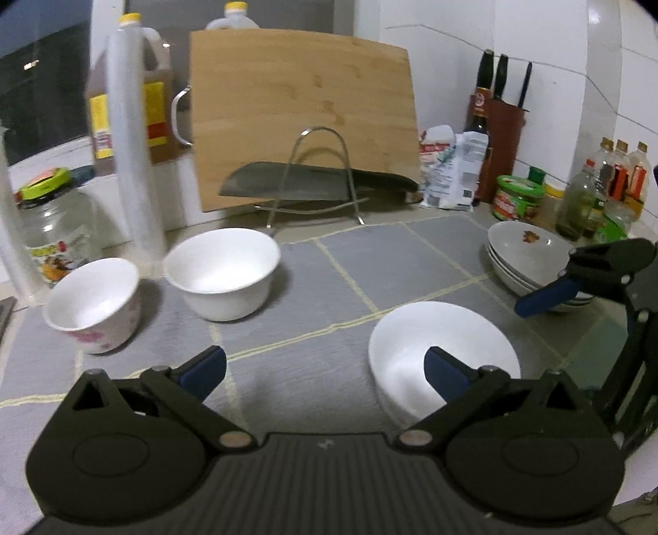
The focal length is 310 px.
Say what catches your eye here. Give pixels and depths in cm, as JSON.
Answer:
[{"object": "stacked plates", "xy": [531, 255], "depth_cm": 38.9}, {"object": "larger bowl", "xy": [224, 272], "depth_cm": 32.0}, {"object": "plain white bowl", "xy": [404, 350], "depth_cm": 23.9}, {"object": "knife rack", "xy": [321, 181], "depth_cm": 40.2}, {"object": "smaller bowl", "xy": [95, 303], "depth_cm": 25.9}, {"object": "grey mat", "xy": [411, 255], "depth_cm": 39.4}]

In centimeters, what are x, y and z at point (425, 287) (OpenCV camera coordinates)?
(11.4, 1.5, 33.8)

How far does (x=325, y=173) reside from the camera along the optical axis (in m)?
0.398

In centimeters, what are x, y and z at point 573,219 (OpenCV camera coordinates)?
(51.4, -11.5, 47.6)

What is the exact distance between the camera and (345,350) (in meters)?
0.259

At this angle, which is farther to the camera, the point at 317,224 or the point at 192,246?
the point at 317,224

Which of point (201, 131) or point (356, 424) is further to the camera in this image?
point (201, 131)

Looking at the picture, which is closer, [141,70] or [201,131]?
[141,70]

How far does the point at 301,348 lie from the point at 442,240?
0.942 ft

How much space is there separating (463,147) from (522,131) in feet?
0.758

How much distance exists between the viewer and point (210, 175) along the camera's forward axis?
0.345 m

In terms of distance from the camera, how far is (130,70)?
0.227m

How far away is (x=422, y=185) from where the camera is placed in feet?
1.758

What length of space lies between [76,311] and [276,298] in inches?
8.74

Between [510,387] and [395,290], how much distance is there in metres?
0.252

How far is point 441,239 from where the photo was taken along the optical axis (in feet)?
1.438

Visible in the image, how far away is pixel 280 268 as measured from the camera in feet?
1.168

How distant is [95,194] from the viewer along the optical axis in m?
0.338
